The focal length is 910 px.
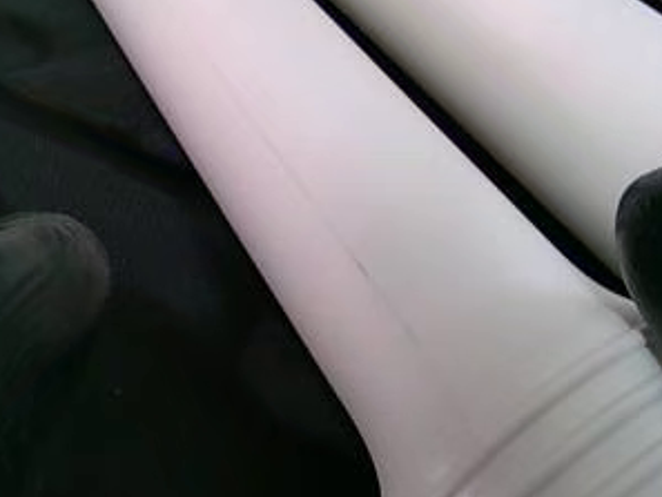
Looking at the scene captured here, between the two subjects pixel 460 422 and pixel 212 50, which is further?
pixel 212 50

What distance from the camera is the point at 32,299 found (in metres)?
0.079

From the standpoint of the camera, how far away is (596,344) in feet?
0.319

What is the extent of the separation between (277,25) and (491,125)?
0.128ft

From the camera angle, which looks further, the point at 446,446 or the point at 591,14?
the point at 591,14

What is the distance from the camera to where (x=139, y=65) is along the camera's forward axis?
162 mm

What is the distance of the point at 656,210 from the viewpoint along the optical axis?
9.2 centimetres

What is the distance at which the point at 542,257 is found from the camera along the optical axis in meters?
0.112

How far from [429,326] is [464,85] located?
5.8cm

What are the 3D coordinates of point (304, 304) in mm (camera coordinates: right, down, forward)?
(-4, 7, 124)

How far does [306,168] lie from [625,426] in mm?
57

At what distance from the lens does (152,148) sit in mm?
176

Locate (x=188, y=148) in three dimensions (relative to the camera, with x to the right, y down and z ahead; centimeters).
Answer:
(-2.4, -1.7, 15.1)

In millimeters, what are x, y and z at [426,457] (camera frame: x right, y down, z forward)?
(10, 22, 100)

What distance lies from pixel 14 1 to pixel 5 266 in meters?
0.142

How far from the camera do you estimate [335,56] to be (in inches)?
5.61

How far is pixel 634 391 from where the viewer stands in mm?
92

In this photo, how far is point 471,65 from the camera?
151 mm

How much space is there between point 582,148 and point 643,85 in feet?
0.044

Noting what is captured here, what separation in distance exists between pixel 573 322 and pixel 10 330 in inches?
2.32
